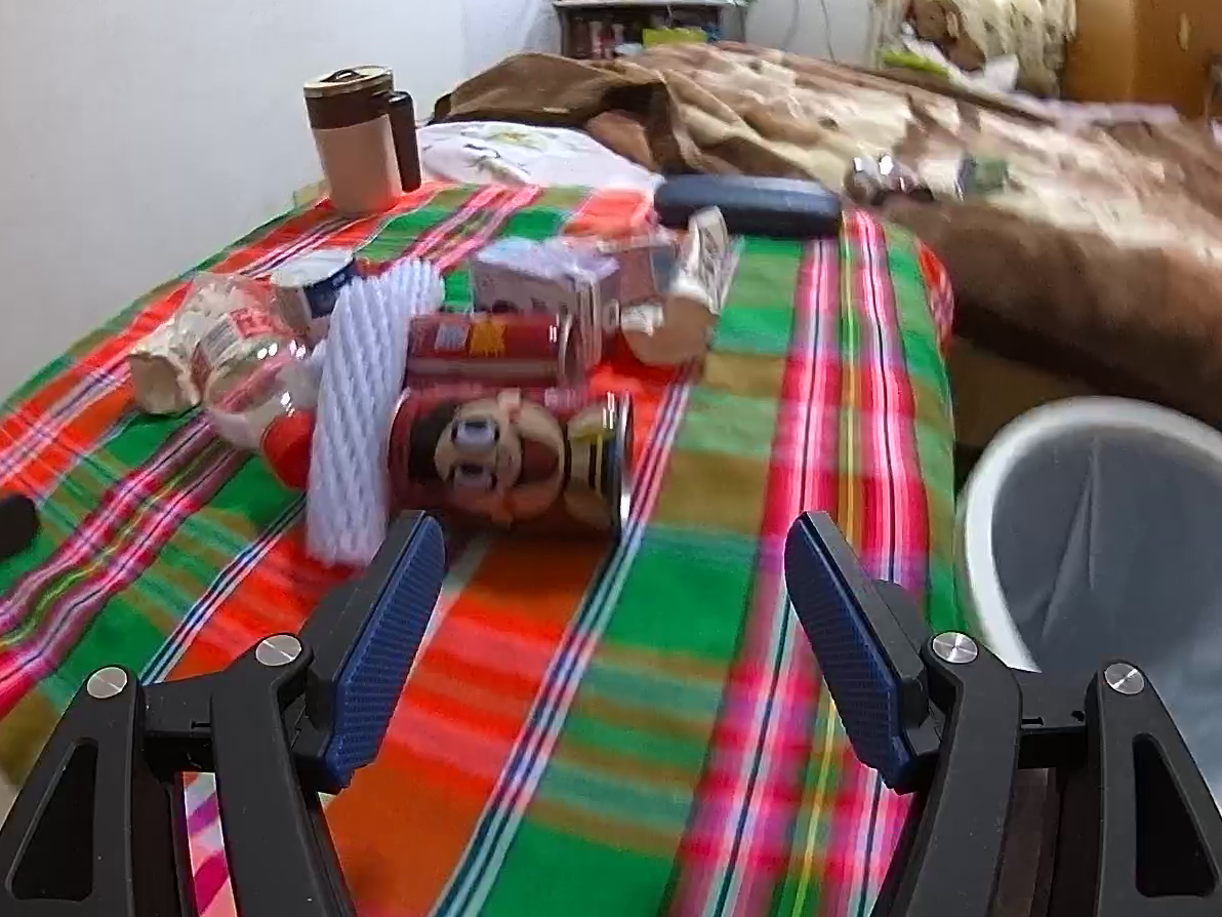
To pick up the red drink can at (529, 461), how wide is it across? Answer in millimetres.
about 48 millimetres
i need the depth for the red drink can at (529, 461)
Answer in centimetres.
about 20.4 centimetres
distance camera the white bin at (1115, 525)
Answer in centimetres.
about 26.4 centimetres
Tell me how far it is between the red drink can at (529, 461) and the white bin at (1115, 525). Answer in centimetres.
about 32.5 centimetres
